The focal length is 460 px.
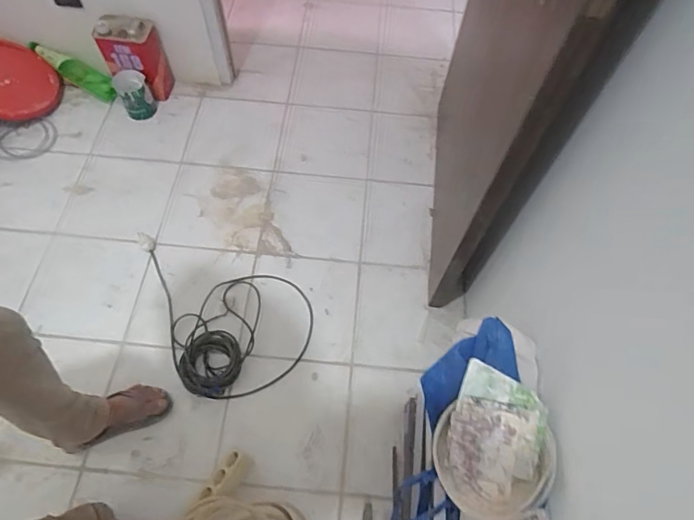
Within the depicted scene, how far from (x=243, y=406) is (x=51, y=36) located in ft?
4.708

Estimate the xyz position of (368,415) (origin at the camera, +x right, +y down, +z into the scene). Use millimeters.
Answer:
(54, 393, 1159)

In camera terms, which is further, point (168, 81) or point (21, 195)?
point (168, 81)

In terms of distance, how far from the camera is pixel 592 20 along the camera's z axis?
1.686ft

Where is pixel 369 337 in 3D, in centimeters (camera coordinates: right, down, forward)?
(6.2, 21.5, 127.1)

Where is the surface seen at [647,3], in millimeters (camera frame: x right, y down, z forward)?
(347, -297, 532)

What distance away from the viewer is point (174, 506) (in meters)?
1.051

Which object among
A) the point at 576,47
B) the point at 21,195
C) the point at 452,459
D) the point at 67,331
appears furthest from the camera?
the point at 21,195

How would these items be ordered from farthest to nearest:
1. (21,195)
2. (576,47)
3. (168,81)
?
(168,81) > (21,195) > (576,47)

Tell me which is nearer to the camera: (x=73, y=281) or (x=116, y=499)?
(x=116, y=499)

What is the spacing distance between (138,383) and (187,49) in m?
1.128

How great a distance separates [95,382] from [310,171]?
0.903m

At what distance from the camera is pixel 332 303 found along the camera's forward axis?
4.220 feet

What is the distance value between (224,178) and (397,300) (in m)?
0.688

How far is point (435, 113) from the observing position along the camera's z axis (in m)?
1.676

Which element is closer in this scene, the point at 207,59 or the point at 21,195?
the point at 21,195

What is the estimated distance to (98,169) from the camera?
4.984 feet

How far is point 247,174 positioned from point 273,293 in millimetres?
440

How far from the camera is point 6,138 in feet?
5.101

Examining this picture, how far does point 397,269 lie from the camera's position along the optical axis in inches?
53.72

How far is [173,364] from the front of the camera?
1.186 meters

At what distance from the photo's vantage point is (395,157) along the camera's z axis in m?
1.581

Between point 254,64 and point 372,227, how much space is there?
849mm
